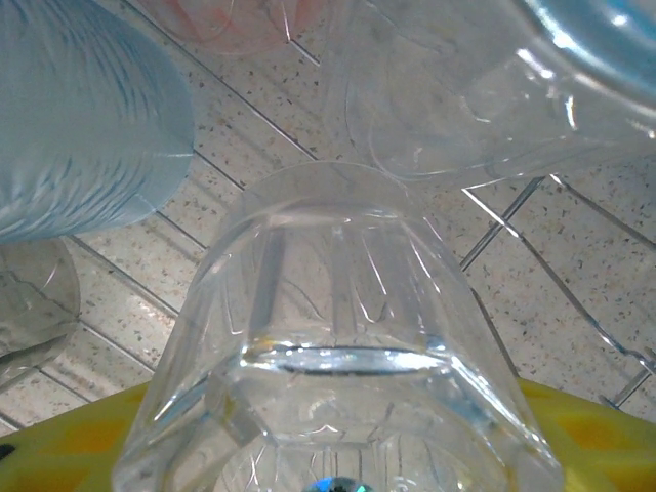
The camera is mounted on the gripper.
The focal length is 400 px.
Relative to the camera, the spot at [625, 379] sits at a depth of 223mm.
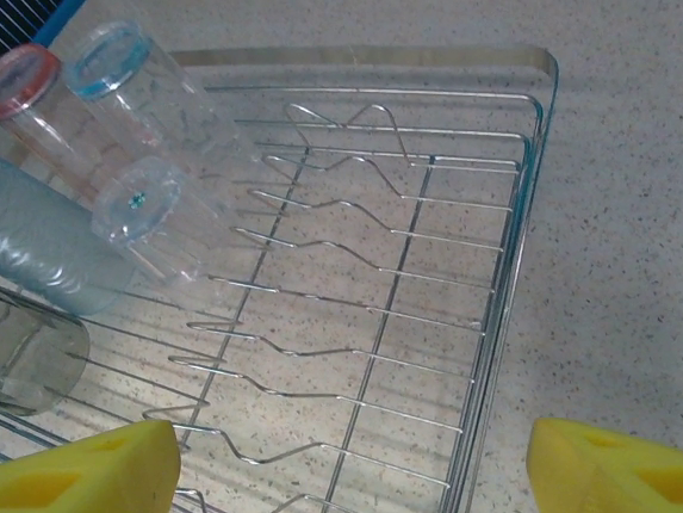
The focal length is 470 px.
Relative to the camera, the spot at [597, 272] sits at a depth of 304mm.
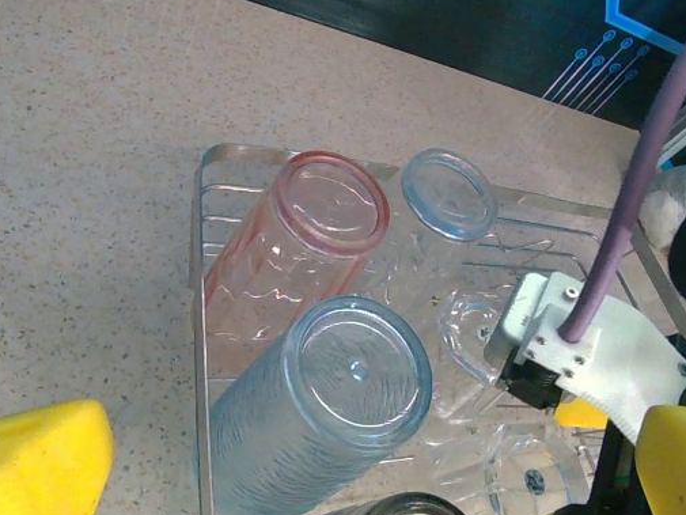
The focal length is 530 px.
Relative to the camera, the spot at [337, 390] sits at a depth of 206mm.
